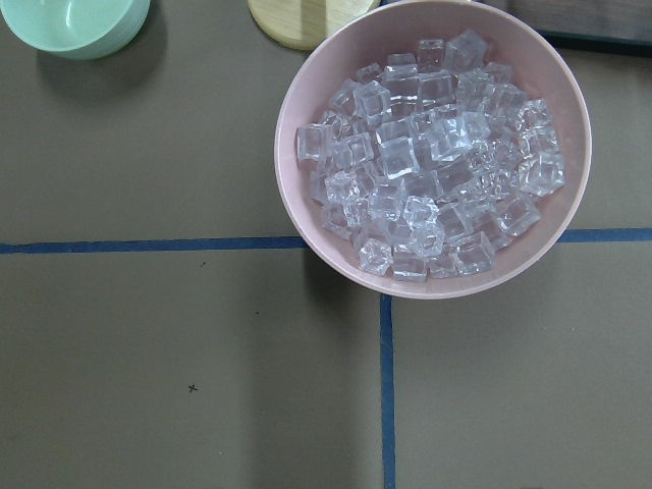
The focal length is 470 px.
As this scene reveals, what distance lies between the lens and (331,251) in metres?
0.33

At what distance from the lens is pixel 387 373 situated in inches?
15.30

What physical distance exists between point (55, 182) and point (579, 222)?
0.47 m

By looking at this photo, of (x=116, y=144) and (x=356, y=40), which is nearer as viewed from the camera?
(x=356, y=40)

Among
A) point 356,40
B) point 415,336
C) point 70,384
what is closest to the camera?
point 356,40

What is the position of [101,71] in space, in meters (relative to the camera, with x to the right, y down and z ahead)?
(-0.218, -0.165, 0.454)

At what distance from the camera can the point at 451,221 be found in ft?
1.11

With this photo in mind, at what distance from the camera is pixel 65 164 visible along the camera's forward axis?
44.7 cm

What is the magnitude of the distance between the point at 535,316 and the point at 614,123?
0.566 ft

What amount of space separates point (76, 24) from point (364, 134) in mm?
316

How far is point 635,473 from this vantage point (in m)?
0.36

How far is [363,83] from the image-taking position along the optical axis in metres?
0.36

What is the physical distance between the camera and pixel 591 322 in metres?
0.37

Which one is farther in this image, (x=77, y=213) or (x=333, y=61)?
(x=77, y=213)

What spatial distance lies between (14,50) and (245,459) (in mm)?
454

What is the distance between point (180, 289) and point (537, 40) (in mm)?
339

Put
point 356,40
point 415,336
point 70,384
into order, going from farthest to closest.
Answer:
1. point 70,384
2. point 415,336
3. point 356,40

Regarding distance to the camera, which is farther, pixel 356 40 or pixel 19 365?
pixel 19 365

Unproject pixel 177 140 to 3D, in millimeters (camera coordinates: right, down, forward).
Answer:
(-138, -95, 435)

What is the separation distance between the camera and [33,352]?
1.410ft

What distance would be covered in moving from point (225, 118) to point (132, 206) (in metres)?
0.12

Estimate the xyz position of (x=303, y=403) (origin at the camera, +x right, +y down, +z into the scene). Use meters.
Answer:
(-0.020, 0.135, 0.395)

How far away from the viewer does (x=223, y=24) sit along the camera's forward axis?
443 mm
